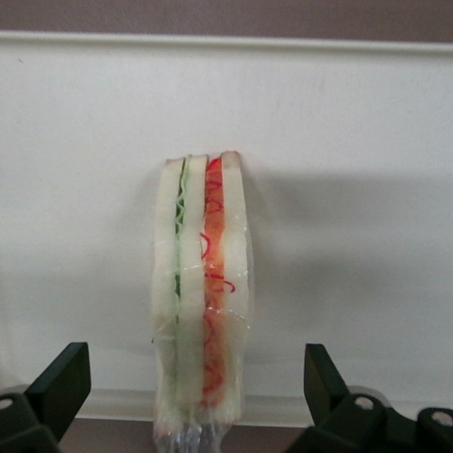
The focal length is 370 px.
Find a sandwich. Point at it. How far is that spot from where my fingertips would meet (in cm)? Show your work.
Where the fingertips would meet: at (200, 348), depth ≈ 16.3 cm
Sandwich: at (202, 293), depth ≈ 16.3 cm
Ahead = object depth - fingertip depth = 16.3 - 16.3 = 0.0 cm
Right of the fingertips ≈ 0.1 cm
Down from the fingertips ≈ -2.5 cm
Total distance = √(ahead² + right² + down²) = √(0.0² + 0.1² + (-2.5)²) = 2.5 cm
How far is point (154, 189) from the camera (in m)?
0.23
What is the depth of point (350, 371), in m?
0.27
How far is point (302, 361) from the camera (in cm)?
27.0
